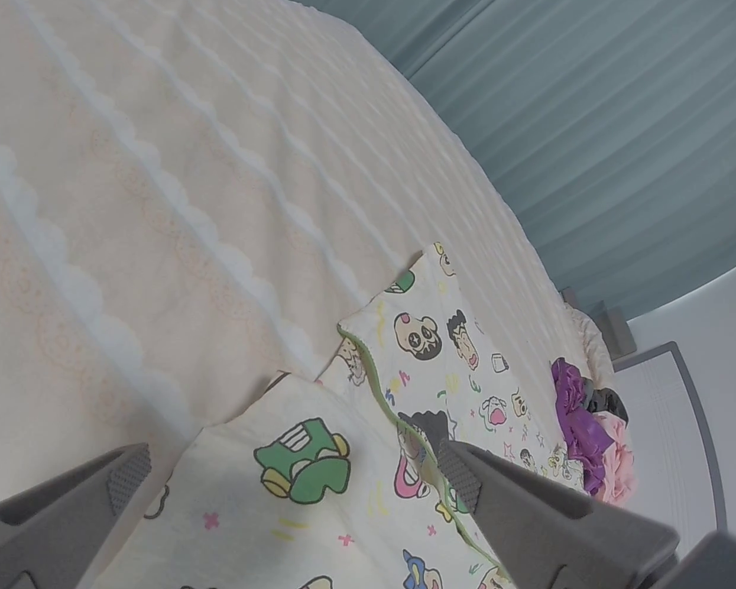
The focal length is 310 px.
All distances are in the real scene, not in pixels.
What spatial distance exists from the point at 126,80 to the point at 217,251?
0.519 feet

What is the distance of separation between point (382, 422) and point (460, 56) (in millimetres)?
1505

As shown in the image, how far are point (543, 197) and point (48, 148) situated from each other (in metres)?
1.67

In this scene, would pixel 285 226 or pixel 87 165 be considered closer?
pixel 87 165

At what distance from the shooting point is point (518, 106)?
3.916 feet

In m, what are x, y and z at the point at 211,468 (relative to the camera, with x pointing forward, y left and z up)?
(0.105, 0.062, -0.074)

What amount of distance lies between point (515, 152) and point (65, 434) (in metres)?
1.62

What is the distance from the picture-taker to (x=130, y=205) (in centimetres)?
12.2

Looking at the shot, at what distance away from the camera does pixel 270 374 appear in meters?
0.15

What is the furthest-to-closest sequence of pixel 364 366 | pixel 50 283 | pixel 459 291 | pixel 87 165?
pixel 459 291 → pixel 364 366 → pixel 87 165 → pixel 50 283

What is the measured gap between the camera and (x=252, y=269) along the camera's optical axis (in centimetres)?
16.6

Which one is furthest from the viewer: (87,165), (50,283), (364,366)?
(364,366)

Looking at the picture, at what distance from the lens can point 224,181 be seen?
7.01 inches

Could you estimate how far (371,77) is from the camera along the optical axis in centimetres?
63.2

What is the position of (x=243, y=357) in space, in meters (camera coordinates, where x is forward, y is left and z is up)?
(0.140, 0.060, -0.031)

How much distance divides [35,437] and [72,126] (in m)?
0.17

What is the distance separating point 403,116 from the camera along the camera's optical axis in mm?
622

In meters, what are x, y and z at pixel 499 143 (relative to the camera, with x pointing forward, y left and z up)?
(1.307, -0.622, 0.669)

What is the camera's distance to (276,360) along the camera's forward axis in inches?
6.06

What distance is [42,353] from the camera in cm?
7.1

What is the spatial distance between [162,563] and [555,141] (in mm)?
1669

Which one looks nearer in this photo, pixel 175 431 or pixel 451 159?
pixel 175 431

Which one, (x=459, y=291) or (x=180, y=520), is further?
(x=459, y=291)
